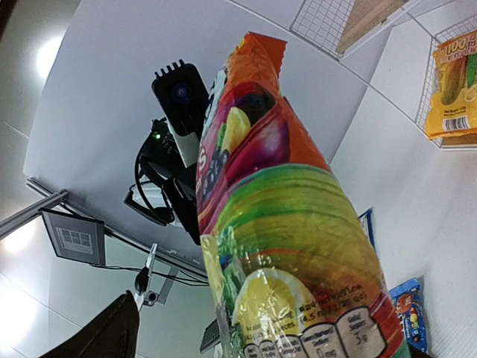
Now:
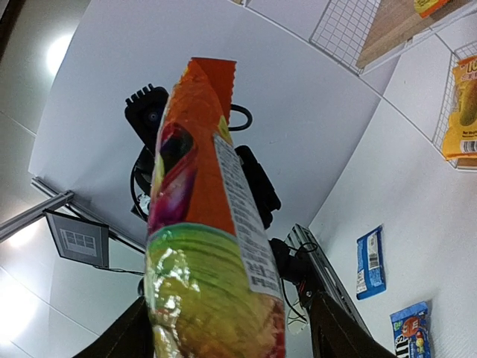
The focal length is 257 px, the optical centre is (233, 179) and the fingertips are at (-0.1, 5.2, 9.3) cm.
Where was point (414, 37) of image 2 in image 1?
[387, 19]
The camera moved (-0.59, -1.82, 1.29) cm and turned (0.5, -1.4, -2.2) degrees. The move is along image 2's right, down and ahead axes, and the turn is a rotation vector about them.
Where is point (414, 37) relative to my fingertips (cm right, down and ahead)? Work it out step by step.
Match in image 1: (387, 19)
Lens distortion: too large to triangulate
Estimated depth ≈ 17.0 cm
Right of the camera ≈ 16.6 cm
Down from the camera ≈ -13.0 cm
From the fingertips = (right, down, depth) - fingertips = (16.6, -13.0, 17.0) - (-0.1, 5.2, 9.3) = (16.7, -18.2, 7.7) cm
If I closed now, would that point be between the fingertips? no
